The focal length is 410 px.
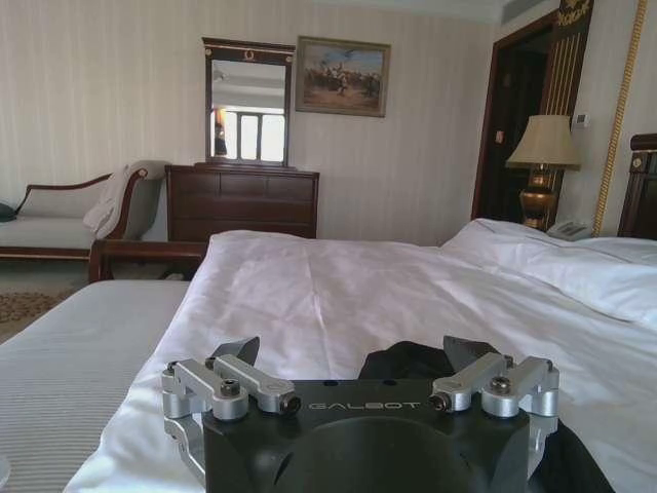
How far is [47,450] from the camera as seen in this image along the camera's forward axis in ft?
2.20

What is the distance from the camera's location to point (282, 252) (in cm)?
143.6

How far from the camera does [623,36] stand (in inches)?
88.59

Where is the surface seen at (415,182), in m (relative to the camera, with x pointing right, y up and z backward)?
(0.792, 0.659, -3.774)

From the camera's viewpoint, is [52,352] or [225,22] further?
[225,22]

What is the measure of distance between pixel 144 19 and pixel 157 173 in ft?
4.39

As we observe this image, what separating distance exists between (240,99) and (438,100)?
1756mm

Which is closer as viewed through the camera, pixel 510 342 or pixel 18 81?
pixel 510 342

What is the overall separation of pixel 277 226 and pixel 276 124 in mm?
928

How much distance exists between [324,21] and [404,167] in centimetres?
142.2

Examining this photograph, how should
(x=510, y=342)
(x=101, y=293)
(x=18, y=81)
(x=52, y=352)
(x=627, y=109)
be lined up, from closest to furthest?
(x=510, y=342) < (x=52, y=352) < (x=101, y=293) < (x=627, y=109) < (x=18, y=81)

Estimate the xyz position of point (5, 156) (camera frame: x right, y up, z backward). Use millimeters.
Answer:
(-2629, 781, -3241)

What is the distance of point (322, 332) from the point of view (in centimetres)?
76.1

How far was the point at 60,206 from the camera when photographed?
3.26 metres

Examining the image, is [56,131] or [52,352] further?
[56,131]

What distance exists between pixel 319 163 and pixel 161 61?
152.8 centimetres

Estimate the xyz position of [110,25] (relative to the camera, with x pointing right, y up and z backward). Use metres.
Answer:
(-1.731, 1.793, -3.146)

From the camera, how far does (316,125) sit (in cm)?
353.9

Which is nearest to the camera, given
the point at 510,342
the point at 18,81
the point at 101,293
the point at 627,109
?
the point at 510,342

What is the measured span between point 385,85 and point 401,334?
10.523ft

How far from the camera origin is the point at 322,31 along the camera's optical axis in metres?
3.38

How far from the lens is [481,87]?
3675 mm

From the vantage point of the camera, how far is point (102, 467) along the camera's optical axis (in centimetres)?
42.3
